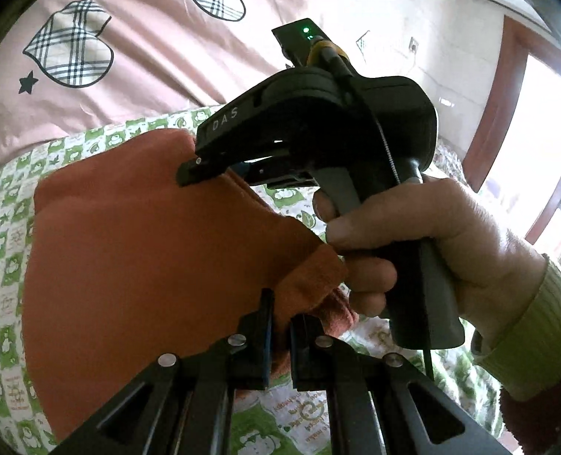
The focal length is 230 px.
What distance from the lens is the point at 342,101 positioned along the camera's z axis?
75 millimetres

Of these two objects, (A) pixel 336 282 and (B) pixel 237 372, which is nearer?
(B) pixel 237 372

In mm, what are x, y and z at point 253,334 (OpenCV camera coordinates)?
(-11, 42, 81)

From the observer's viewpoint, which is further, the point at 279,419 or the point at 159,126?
the point at 159,126

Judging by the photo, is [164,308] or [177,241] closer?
[164,308]

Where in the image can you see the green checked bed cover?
(11, 226)

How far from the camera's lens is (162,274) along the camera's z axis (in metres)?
0.120

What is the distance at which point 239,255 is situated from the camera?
128 millimetres

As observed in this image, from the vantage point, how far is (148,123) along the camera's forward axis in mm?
324

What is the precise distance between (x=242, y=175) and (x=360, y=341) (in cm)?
16.0

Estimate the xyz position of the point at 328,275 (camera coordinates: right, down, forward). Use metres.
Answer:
(0.021, 0.021, 0.098)

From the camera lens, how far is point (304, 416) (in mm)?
103

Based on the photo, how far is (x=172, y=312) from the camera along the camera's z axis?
4.28 inches

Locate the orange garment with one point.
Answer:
[137, 248]

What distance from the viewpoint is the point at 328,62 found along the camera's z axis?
0.288 ft

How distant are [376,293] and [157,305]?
0.116m

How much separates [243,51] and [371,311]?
50.0cm

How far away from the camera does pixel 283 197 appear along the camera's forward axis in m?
0.258

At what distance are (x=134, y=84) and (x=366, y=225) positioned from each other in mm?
438
